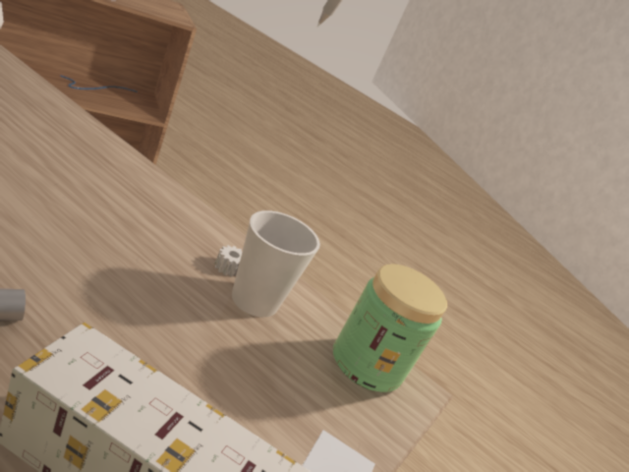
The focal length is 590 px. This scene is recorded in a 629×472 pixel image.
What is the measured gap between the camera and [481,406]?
2.135m

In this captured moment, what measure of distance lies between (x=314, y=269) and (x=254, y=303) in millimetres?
1832

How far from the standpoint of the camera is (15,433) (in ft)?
1.326

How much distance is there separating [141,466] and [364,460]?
0.595 feet

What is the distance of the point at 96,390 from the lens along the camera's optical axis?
393 mm

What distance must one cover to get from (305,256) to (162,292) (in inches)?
6.06

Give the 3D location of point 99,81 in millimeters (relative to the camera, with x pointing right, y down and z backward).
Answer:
(-628, -453, -1738)

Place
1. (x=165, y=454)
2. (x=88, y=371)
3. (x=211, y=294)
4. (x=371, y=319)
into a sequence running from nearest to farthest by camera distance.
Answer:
(x=165, y=454) < (x=88, y=371) < (x=371, y=319) < (x=211, y=294)

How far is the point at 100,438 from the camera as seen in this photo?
0.373m

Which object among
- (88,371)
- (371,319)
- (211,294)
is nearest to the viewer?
(88,371)

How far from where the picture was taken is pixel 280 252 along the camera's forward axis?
0.592 meters

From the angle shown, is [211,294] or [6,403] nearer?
[6,403]

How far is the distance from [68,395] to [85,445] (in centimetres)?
3.4

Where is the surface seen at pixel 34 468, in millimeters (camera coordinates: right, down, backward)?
(-193, 160, -410)

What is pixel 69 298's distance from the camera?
0.558m

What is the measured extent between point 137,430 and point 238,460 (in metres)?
0.069

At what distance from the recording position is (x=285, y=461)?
1.330ft

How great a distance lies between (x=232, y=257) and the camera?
68.5 cm

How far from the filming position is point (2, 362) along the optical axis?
471 mm

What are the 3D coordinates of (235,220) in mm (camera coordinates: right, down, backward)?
(-339, -65, -2542)

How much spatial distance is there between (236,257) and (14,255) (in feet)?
0.769

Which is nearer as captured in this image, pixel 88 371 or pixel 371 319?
pixel 88 371

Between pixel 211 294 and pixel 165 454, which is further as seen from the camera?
pixel 211 294
